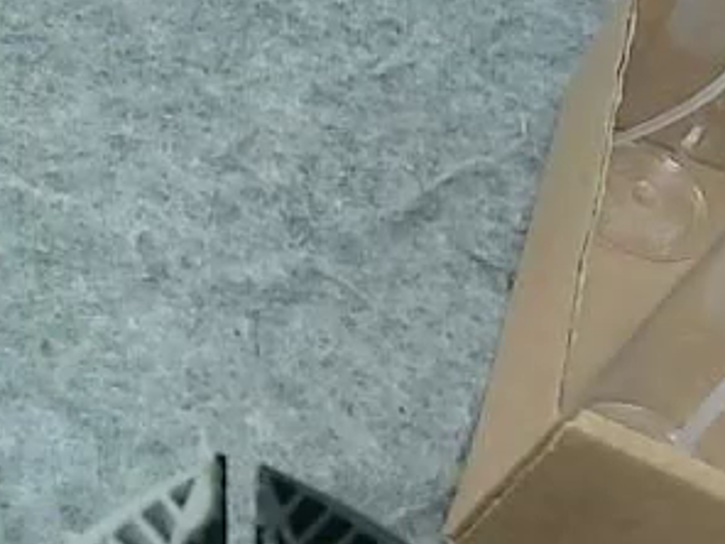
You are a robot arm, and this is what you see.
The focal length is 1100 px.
1. Estimate how far the spot at (287, 408) lies from the spot at (135, 525) in the physical scene.
~0.117 m
2. Check whether the distance from the camera to the spot at (375, 1) exceeds 0.7 m.
no
3. From where this photo was taken, how far away is the spot at (135, 525)?
About 0.115 m from the camera.
4. How much distance separates the camera from the spot at (380, 170)?
Around 0.282 m.
5. Distance of the spot at (96, 403) from the lens?
Roughly 0.219 m from the viewpoint.
6. In this picture, how far from the camera is the spot at (478, 243)?
About 0.277 m.
